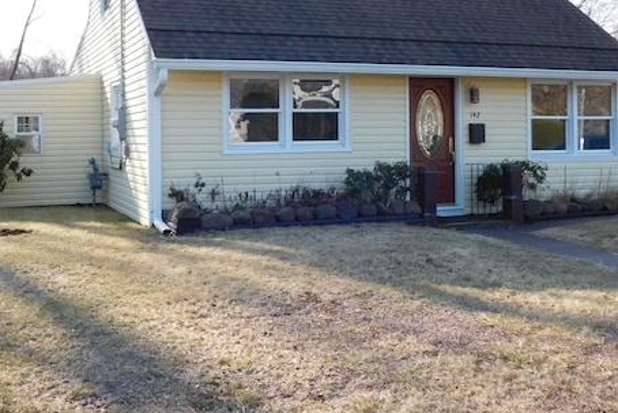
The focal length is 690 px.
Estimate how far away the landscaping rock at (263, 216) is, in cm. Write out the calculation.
Edges: (251, 217), (276, 216)
Physical size ≈ 35.9 cm
Apparent size = √((276 − 251)² + (217 − 216)²) = 25 px
Depth = focal length × physical size ÷ apparent size = 690 × 35.9 ÷ 25 = 990.8 cm
